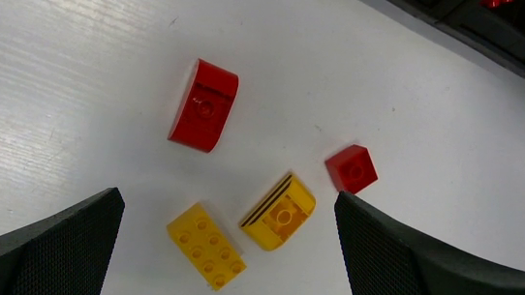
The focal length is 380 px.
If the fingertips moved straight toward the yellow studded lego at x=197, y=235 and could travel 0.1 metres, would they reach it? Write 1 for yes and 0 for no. 0
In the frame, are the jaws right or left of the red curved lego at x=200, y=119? right
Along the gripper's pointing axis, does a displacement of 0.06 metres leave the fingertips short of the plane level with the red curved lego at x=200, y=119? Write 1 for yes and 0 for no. 1
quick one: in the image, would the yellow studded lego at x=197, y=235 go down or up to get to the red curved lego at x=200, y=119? up
